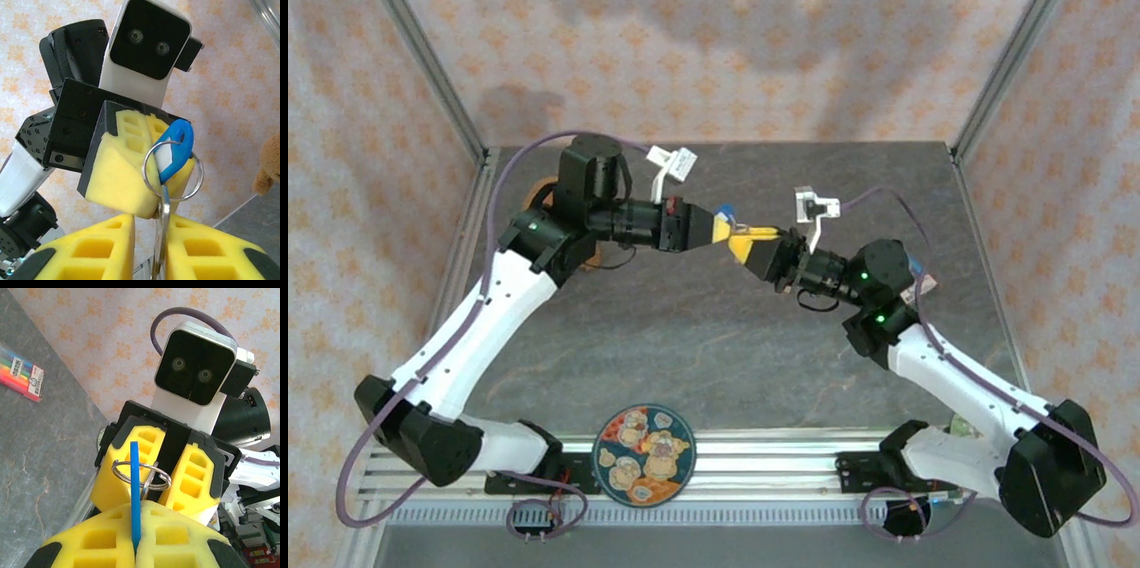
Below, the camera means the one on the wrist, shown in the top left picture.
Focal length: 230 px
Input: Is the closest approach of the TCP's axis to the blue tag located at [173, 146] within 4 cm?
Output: Yes.
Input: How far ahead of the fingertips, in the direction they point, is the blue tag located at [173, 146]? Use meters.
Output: 0.015 m.
